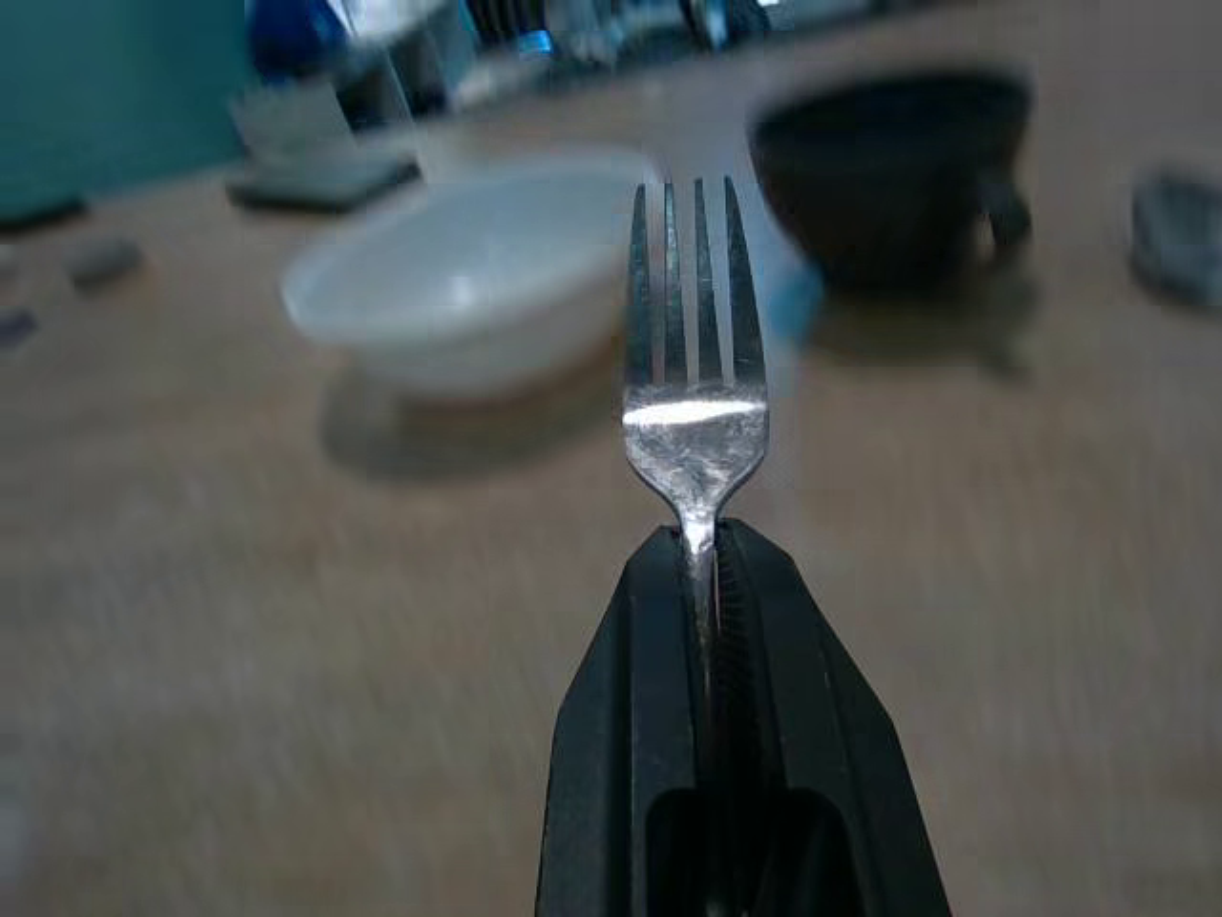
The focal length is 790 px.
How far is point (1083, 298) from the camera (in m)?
0.230
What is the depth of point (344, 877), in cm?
14.4
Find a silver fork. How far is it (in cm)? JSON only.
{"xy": [694, 425], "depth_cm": 12.9}
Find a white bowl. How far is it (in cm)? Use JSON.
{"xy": [430, 291], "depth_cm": 32.0}
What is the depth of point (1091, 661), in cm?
14.0
